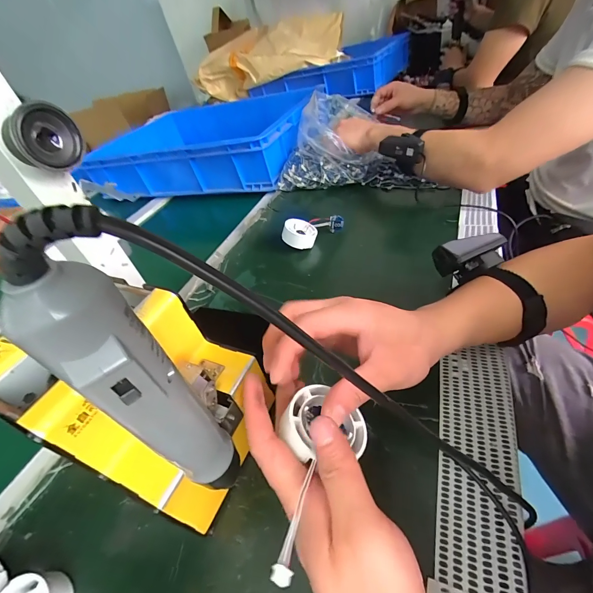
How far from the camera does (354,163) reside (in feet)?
2.08

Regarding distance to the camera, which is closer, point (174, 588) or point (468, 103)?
point (174, 588)

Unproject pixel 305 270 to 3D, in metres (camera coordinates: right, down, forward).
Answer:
(0.016, -0.045, 0.521)

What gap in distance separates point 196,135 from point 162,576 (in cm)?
117.7

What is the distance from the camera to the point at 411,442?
0.28 m

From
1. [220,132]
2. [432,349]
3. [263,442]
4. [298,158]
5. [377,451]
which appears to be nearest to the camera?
[263,442]

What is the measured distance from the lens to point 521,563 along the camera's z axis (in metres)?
0.21

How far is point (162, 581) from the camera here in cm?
24.7

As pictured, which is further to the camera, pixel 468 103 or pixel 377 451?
pixel 468 103

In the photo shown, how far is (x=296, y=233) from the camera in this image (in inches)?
19.83

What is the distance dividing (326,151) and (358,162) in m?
0.07

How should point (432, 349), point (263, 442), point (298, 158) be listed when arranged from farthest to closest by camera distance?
point (298, 158), point (432, 349), point (263, 442)

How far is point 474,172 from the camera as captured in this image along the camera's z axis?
1.453ft

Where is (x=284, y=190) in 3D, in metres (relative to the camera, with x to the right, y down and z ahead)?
(-0.024, -0.232, 0.680)

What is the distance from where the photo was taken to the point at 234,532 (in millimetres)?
263

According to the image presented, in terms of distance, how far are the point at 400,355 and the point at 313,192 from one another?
0.52 metres

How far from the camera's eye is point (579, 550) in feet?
1.57

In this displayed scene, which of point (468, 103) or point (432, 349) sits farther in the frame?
point (468, 103)

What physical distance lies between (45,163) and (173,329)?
0.589 feet

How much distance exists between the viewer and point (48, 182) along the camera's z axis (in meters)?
0.30

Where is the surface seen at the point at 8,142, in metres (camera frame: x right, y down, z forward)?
(-0.237, -0.127, 0.263)

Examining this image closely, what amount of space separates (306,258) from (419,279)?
185mm

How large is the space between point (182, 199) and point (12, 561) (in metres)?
0.73
